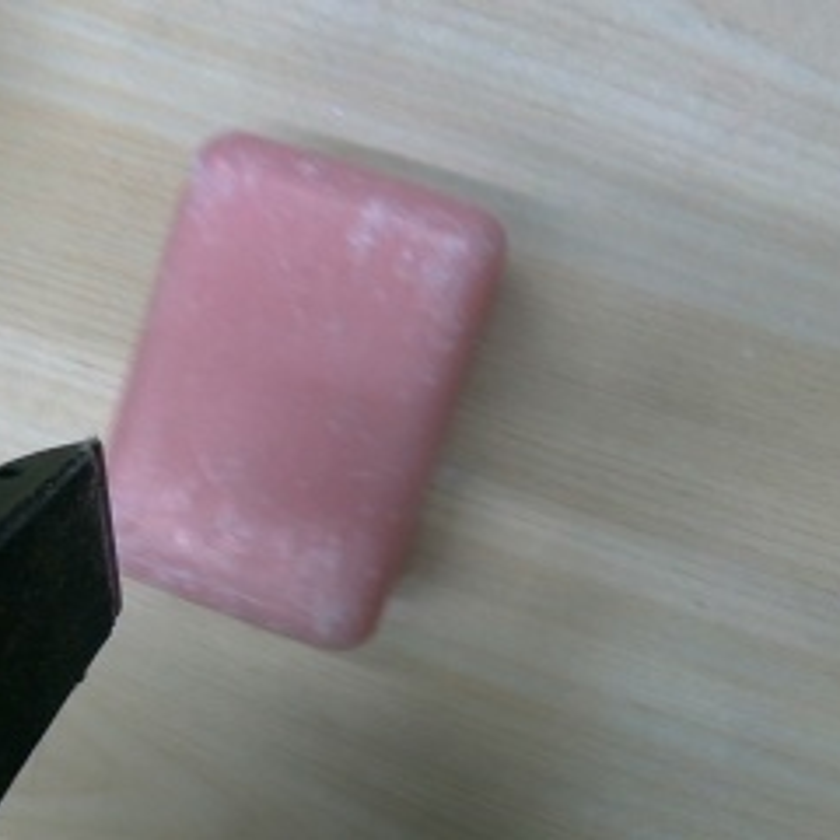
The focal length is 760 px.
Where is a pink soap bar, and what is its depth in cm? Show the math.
Position in the image: (330, 271)
Edges: (217, 607), (362, 172)
Apparent size = √((362 - 217)² + (607 - 172)²) = 459 px
True size ≈ 7.4 cm
Depth = focal length × true size / apparent size = 760 × 7.4 / 459 = 12.3 cm
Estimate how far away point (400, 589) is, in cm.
15.2
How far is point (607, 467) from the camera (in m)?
0.15
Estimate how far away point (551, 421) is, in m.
0.15
